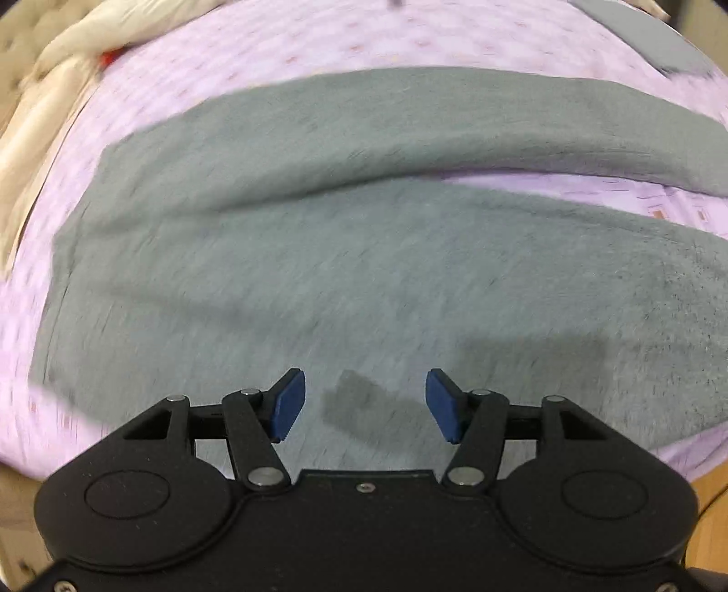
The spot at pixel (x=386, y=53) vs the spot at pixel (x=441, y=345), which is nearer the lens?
The spot at pixel (x=441, y=345).
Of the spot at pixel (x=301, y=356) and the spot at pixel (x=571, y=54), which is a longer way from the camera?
The spot at pixel (x=571, y=54).
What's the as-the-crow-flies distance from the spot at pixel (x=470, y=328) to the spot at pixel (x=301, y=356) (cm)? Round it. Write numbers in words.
Ten centimetres.
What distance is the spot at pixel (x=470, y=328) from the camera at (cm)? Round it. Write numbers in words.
Eighteen centimetres.
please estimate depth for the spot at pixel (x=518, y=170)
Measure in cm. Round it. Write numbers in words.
Twenty-one centimetres.
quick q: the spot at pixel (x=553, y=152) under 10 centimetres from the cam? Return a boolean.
False
